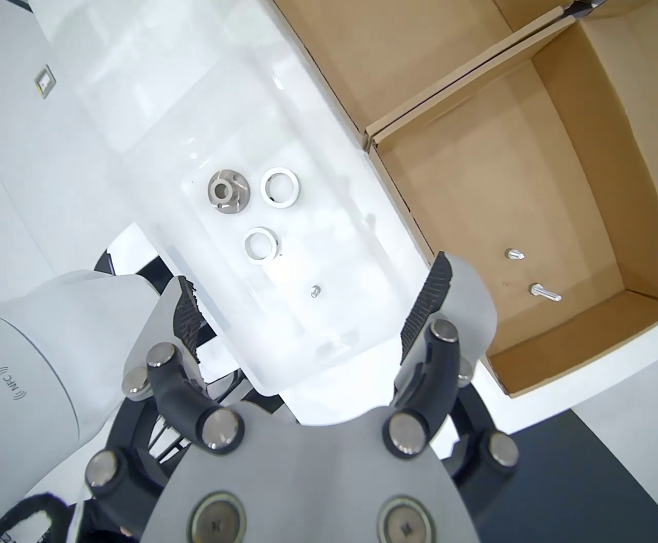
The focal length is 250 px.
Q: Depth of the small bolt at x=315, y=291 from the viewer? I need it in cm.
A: approx. 33.8 cm
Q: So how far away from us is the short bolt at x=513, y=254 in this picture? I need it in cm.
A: approx. 27.5 cm
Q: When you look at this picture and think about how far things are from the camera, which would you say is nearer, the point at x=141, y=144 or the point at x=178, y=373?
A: the point at x=178, y=373
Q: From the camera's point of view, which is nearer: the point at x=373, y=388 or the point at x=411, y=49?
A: the point at x=411, y=49
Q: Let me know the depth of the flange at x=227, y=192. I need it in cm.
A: approx. 31.5 cm
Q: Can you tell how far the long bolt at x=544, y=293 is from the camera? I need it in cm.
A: approx. 27.6 cm
